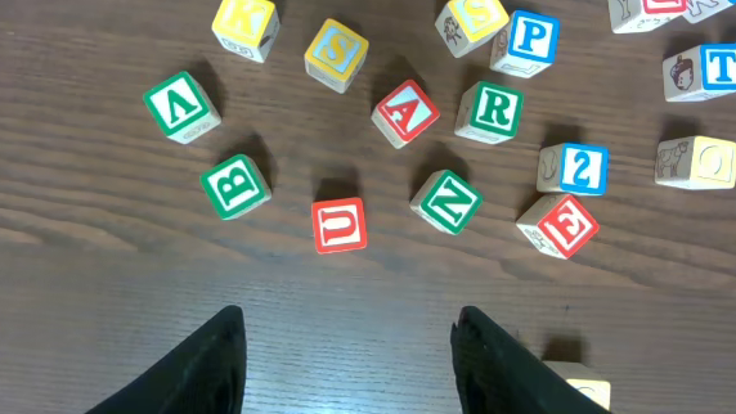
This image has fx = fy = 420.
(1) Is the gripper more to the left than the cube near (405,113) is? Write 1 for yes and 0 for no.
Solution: 1
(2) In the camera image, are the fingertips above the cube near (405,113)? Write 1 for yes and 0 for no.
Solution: 0.
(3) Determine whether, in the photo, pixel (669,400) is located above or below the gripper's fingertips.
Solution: Below.
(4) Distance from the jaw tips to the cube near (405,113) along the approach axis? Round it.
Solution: Approx. 7in.
